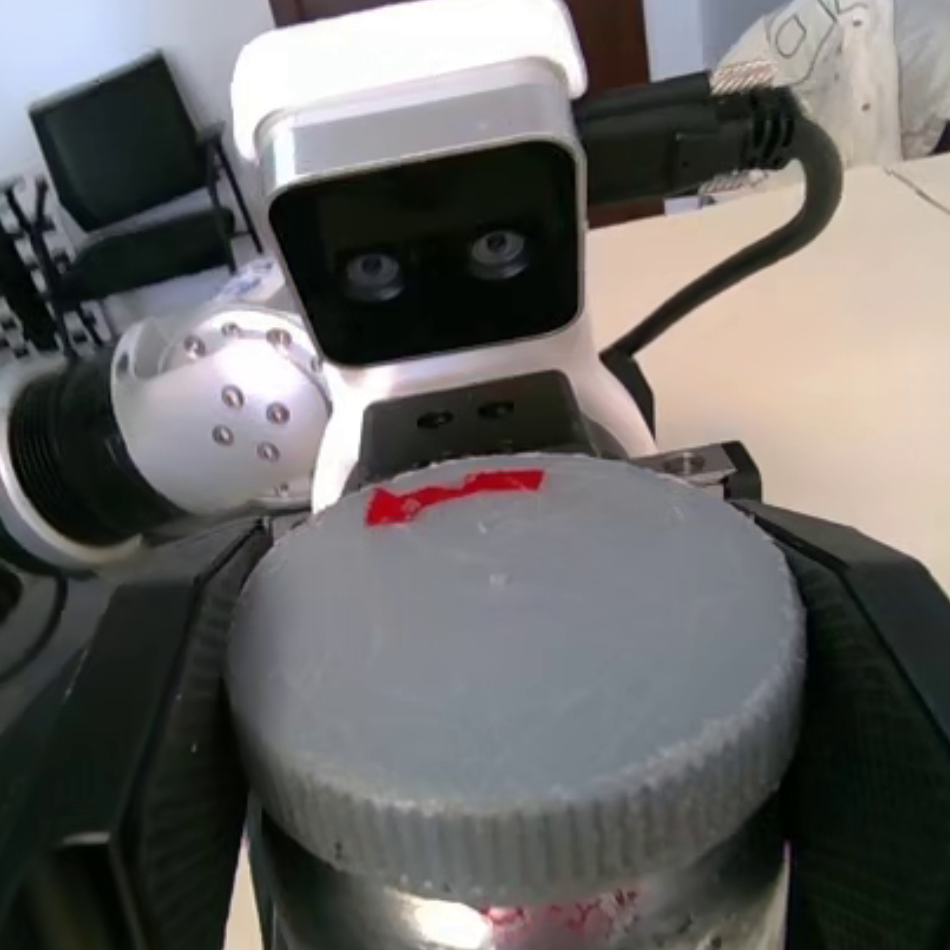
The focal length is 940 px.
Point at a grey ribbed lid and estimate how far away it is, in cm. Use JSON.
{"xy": [510, 696], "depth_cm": 7.1}
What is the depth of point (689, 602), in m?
0.076
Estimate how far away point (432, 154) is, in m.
0.116
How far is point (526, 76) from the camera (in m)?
0.118
